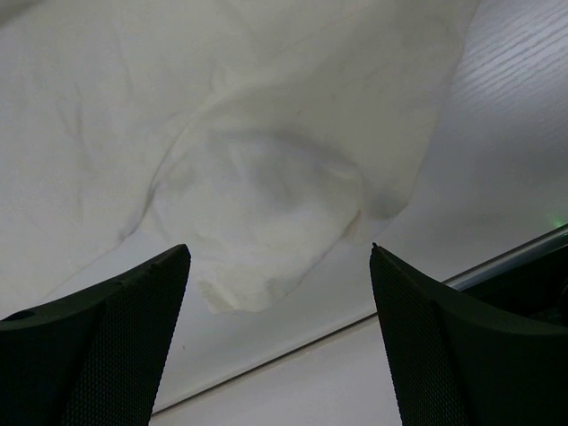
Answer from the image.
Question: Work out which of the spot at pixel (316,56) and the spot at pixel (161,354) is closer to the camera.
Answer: spot at pixel (161,354)

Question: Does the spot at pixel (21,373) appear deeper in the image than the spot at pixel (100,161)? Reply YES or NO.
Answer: NO

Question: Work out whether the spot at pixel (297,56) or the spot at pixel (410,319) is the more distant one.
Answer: spot at pixel (297,56)

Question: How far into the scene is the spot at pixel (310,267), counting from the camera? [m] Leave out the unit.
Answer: 0.237

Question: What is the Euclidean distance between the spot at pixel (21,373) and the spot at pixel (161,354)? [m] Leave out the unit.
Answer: 0.066

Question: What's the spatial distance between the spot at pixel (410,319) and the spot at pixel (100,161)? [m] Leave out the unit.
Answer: 0.192

